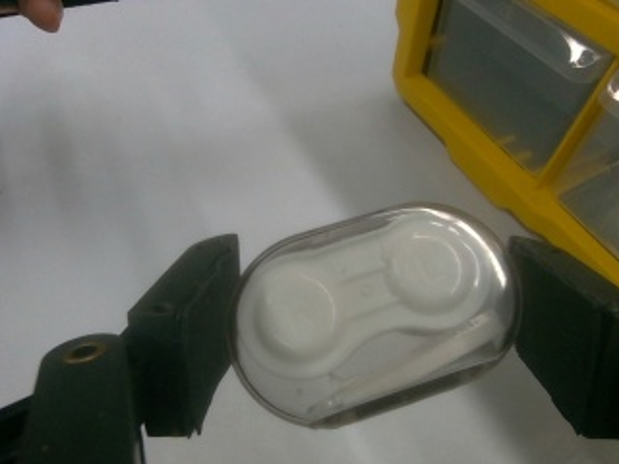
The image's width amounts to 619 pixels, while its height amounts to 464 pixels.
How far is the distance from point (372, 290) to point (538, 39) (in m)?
0.182

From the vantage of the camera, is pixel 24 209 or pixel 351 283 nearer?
pixel 351 283

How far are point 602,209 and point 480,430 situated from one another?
0.127 m

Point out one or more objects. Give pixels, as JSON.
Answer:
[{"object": "small oval clear case", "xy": [374, 312]}]

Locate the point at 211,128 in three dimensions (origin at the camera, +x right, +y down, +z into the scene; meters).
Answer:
(-0.067, -0.072, 0.296)

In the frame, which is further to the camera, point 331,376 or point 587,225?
point 587,225

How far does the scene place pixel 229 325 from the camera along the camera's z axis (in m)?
0.078

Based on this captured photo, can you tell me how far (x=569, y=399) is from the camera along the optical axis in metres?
0.071

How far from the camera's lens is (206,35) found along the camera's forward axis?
0.359m

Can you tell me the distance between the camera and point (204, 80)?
0.326 meters

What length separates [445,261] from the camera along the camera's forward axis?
74 mm

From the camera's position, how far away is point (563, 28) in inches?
7.14

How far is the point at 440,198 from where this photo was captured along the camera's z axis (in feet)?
0.857

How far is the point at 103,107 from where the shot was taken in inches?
12.13

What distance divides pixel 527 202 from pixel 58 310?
258mm

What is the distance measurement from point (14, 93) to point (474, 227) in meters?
0.356

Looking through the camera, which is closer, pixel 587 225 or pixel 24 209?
pixel 587 225

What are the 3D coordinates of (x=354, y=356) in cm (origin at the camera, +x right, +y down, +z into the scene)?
(0.8, 2.0, 6.9)
